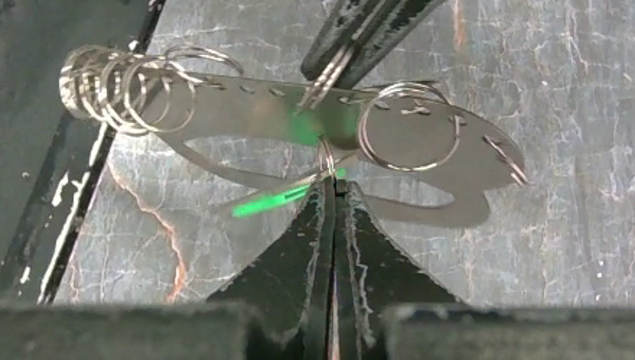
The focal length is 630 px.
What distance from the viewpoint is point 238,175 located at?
0.993ft

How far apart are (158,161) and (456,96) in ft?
0.567

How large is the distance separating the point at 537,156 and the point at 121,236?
24.0 cm

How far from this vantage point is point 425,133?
15.6 cm

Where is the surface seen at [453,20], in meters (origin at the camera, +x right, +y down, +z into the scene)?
(0.082, -0.096, 0.365)

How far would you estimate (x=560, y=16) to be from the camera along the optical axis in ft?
1.296

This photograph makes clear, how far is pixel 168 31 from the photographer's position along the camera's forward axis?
1.003 feet

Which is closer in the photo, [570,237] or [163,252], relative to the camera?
[163,252]

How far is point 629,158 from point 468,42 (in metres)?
0.136

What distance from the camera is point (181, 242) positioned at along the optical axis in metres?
0.296

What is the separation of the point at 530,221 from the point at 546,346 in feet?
1.155

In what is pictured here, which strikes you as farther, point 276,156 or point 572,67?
point 572,67

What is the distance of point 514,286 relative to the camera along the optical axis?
1.167ft

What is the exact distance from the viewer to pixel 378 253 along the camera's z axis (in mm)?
99

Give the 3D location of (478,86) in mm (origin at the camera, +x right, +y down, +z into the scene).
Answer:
(96, -56, 365)

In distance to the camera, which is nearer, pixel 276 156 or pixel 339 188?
pixel 339 188

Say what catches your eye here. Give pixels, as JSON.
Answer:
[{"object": "large thin silvery-grey metal keyring", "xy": [253, 112]}]

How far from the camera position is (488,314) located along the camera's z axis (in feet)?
0.111
